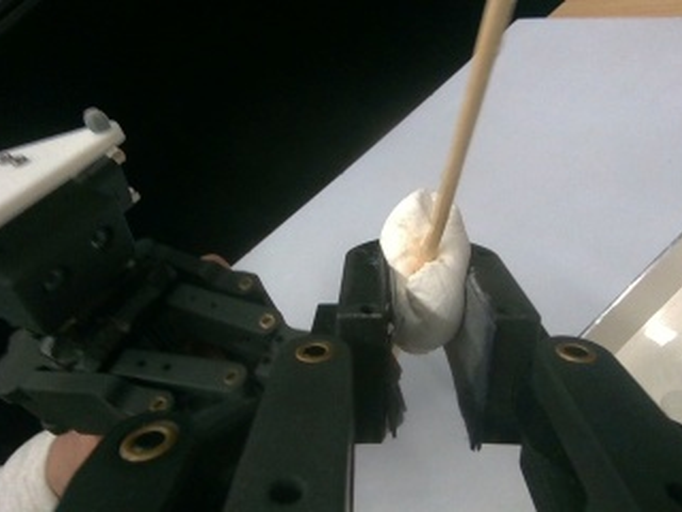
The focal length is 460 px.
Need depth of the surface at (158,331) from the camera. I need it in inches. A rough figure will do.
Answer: 7 in
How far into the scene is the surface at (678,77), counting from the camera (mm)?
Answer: 286 mm
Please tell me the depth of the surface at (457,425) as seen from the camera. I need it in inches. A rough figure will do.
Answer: 9 in
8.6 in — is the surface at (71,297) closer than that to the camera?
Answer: yes
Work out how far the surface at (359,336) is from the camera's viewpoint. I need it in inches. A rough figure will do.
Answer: 3 in
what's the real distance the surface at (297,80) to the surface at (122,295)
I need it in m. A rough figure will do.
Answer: 0.69 m
